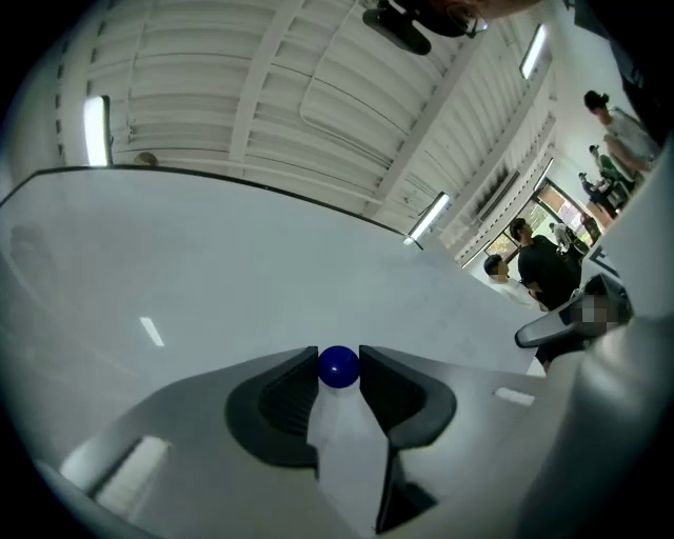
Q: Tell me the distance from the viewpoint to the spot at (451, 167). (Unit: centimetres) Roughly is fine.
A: around 175 centimetres
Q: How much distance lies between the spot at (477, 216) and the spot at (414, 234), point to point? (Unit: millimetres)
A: around 2393 millimetres
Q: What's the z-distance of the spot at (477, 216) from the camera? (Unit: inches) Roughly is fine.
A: around 109 inches
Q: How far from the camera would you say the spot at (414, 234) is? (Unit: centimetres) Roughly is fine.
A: around 193 centimetres
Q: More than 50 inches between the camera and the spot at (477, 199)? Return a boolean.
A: true
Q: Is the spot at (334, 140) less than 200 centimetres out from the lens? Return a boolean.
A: true
